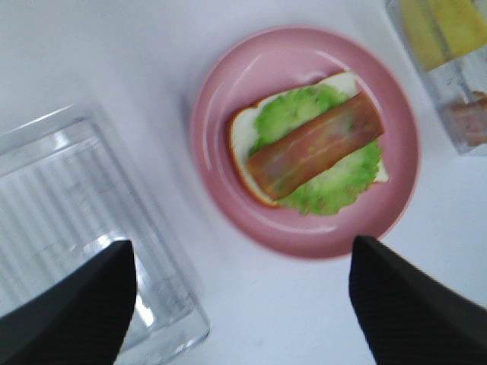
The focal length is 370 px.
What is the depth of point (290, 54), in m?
0.344
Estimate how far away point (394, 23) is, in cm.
38.3
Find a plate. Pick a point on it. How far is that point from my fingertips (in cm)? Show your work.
Where the fingertips would meet: at (241, 264), depth ≈ 12.1 cm
Plate: at (276, 60), depth ≈ 34.3 cm
Ahead = object depth - fingertip depth = 34.3 - 12.1 = 22.2 cm
Right of the fingertips ≈ 3.2 cm
Down from the fingertips ≈ -12.8 cm
Straight-line distance = √(ahead² + right² + down²) = √(22.2² + 3.2² + (-12.8)²) = 25.8 cm
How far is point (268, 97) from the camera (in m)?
0.325
